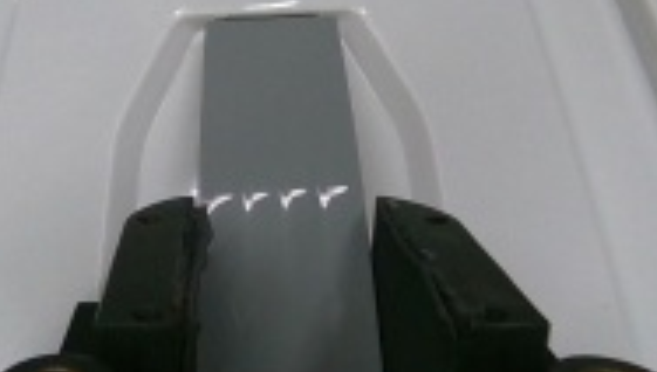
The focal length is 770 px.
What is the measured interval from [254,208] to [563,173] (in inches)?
3.25

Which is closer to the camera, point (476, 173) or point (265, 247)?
point (265, 247)

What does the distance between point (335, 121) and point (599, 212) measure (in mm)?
67

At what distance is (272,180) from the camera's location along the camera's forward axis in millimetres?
127

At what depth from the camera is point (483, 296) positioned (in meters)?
0.082

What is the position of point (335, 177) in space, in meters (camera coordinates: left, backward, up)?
(-0.001, -0.128, 0.001)

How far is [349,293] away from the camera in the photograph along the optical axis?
0.110 m

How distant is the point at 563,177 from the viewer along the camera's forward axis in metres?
0.175

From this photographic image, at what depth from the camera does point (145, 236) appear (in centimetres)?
9.2

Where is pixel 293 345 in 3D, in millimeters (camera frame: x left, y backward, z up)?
(5, -103, -22)

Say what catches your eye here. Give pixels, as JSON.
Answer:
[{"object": "white lid", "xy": [5, 33]}]

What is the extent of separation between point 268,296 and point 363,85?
8.4cm

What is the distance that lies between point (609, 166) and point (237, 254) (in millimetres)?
98

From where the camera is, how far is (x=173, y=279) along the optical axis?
0.082 metres

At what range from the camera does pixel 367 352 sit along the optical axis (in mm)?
103

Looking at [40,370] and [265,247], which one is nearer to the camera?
[40,370]

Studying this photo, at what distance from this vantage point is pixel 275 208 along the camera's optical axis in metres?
0.122
